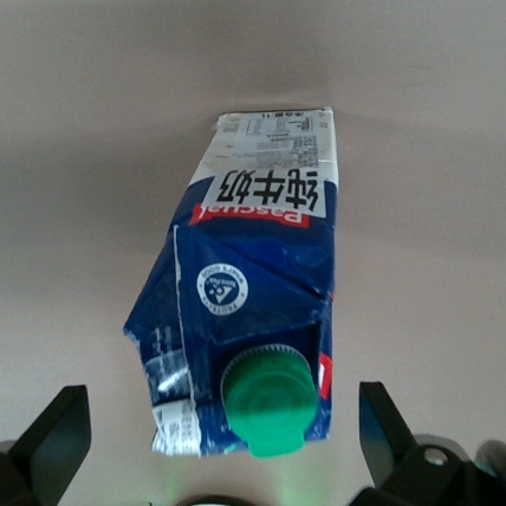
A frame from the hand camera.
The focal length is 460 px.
the milk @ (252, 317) left/right from fingers: 1.0 centimeters to the right
vertical error from the tool axis to the milk, wrist view: 3.2 centimeters up
the milk range from camera: 14.5 centimeters
